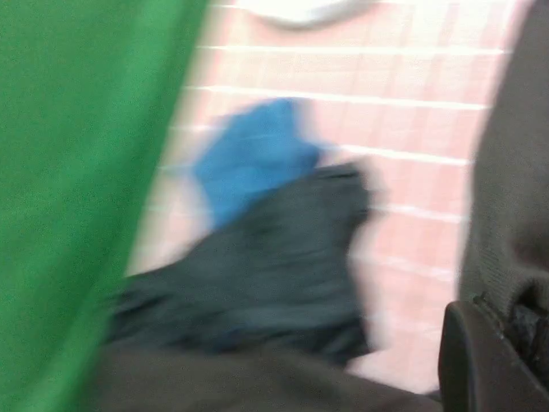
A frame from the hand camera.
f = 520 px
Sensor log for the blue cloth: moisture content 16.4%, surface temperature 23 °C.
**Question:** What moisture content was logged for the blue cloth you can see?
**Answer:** 16.4%

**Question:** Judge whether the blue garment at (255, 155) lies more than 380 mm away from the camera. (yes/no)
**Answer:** Yes

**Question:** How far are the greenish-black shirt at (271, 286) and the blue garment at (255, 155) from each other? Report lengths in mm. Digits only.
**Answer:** 127

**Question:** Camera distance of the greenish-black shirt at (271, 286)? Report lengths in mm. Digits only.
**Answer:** 465

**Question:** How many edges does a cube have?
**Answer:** A cube has 12 edges.

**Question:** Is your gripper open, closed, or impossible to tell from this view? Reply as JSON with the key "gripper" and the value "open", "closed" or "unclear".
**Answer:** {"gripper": "unclear"}

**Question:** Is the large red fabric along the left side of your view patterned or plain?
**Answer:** It's green, not red, and plain.

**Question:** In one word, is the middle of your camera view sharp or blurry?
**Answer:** Blurry

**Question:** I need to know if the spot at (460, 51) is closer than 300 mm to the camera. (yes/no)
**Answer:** No

